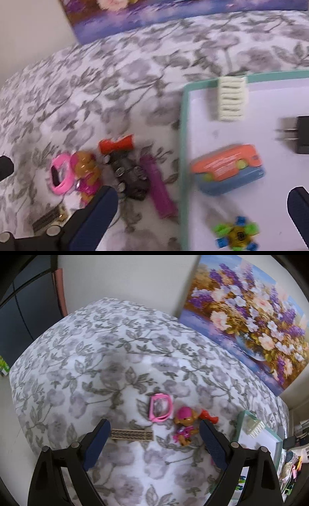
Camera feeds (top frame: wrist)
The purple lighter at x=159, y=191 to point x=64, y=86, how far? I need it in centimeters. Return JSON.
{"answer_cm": 35.3}
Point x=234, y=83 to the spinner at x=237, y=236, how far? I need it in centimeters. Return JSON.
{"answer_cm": 15.6}
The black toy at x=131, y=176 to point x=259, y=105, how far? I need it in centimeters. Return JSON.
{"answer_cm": 18.1}
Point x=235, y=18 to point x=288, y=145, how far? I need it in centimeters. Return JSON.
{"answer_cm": 29.6}
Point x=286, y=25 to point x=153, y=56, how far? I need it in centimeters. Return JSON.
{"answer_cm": 26.7}
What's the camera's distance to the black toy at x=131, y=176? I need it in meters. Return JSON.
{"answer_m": 0.222}
